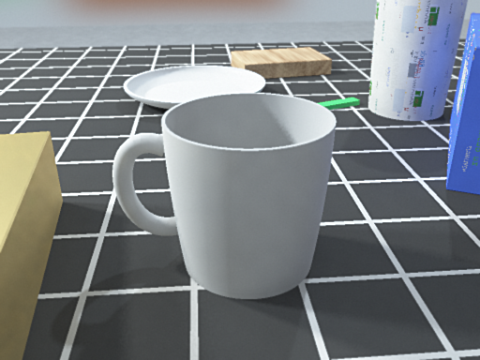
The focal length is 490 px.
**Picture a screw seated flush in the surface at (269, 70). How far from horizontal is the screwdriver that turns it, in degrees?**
Approximately 0°.

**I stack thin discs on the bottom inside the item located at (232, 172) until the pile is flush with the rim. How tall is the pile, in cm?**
Approximately 7.6 cm.

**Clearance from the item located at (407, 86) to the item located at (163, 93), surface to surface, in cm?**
Approximately 10.9 cm.

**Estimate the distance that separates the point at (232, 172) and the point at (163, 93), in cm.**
Approximately 36.3 cm.

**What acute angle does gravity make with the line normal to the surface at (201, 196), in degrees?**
Approximately 86°.

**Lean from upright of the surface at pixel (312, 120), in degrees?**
Approximately 1°.

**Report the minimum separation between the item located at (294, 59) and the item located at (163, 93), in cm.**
Approximately 1.3 cm.

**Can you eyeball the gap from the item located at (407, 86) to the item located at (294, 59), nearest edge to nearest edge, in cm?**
Approximately 11.4 cm.

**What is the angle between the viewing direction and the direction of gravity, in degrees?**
Approximately 64°.

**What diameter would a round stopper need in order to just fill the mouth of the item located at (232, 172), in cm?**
Approximately 8.0 cm.

